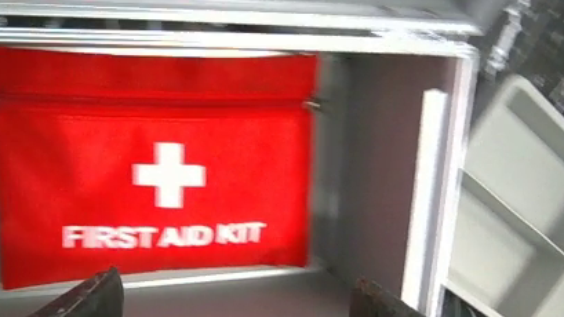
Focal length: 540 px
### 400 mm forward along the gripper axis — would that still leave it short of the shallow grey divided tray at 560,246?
no

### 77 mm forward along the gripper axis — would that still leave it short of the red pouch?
yes

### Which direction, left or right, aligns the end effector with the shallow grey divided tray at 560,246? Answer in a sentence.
The shallow grey divided tray at 560,246 is positioned to the gripper's right.

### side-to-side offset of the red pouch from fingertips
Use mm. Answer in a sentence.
I need to move sideways to line up with the red pouch, and the move is 55 mm left.

